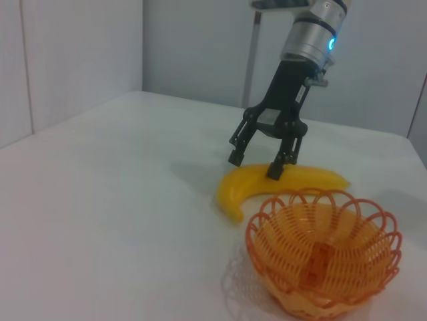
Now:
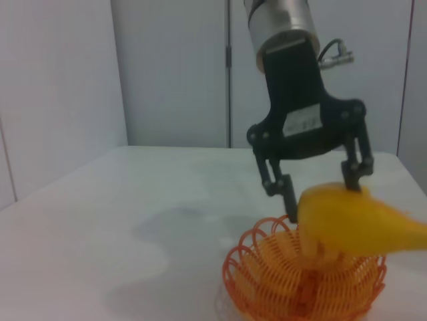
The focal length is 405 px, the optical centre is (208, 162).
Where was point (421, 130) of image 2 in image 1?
out of view
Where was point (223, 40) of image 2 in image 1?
out of view
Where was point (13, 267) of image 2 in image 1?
[34, 201]
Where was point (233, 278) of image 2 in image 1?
[253, 242]
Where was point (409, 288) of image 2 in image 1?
[413, 273]
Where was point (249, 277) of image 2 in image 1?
[266, 243]
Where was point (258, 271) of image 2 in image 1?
[274, 238]
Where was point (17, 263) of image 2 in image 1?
[37, 196]
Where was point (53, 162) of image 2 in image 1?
[71, 99]
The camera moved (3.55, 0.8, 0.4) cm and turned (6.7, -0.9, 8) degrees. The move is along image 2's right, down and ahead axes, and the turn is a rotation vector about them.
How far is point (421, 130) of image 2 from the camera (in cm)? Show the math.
Match in image 1: out of view, so can't triangulate
Depth ≈ 88.0 cm
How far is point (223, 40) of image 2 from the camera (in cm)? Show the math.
Match in image 1: out of view, so can't triangulate
Depth ≈ 83.4 cm
